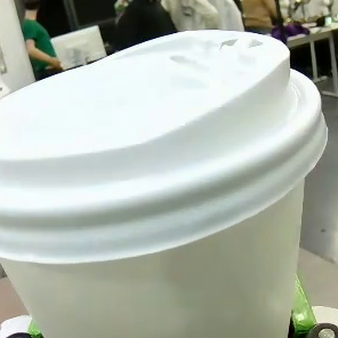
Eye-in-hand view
Is the spot at (76, 2) more than 37 feet from where the picture was taken? Answer: No
Is the spot at (158, 27) more than 15 feet from where the picture was taken? Answer: No
Is the spot at (73, 42) more than 6 feet from where the picture was taken? Answer: Yes
